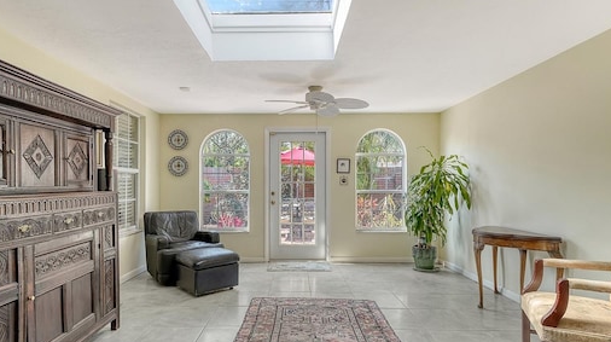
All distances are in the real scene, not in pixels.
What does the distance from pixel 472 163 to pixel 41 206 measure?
451cm

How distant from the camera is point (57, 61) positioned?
2.94m

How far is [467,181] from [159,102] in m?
4.26

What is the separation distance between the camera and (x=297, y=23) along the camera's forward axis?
3.00 m

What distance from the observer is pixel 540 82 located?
10.7 ft

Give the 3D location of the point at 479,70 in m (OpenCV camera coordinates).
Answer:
(1.71, -0.98, 3.40)

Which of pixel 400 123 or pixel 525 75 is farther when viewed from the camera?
pixel 400 123

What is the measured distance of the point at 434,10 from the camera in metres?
2.18

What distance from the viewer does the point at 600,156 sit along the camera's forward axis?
264 centimetres

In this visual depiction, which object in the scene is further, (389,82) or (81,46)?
(389,82)

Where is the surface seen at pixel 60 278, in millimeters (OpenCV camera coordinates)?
(-1589, 699, 2095)

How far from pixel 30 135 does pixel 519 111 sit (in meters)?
4.26

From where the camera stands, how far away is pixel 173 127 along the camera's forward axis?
5.26 meters

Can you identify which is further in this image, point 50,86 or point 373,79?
point 373,79

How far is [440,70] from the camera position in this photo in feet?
11.0

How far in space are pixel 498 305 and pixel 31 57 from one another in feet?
15.7

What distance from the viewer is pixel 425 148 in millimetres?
5368

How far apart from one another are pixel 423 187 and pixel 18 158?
4322 mm

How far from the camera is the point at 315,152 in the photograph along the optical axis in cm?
541

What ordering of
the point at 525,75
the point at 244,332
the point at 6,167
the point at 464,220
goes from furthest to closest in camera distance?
the point at 464,220 > the point at 525,75 > the point at 244,332 > the point at 6,167

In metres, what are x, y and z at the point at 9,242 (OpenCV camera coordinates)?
(-1.57, 0.38, 1.71)

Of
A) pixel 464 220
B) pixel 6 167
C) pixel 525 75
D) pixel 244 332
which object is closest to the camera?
pixel 6 167

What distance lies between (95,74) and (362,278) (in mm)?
3863
